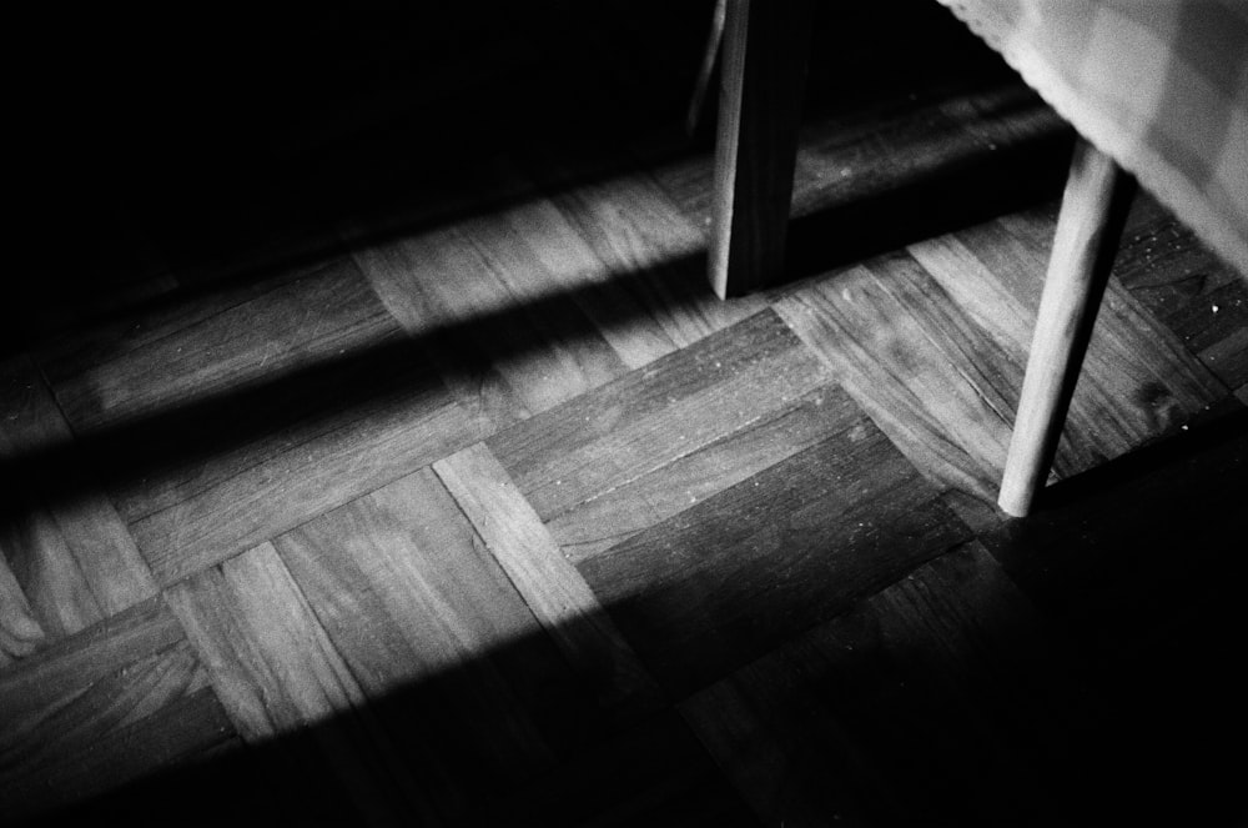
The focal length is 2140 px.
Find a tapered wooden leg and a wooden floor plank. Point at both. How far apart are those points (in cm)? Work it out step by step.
Tapered wooden leg: at (1065, 316), depth ≈ 136.2 cm
Wooden floor plank: at (773, 557), depth ≈ 149.1 cm
Offset across the image ≈ 24.0 cm
Depth offset = 149.1 - 136.2 = 12.9 cm
Total distance = sqrt(offset across the image^2 + depth offset^2) = sqrt(24.0^2 + 12.9^2) = 27.2 cm
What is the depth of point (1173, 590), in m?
1.47
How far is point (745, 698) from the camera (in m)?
1.43
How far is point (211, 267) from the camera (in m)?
1.67
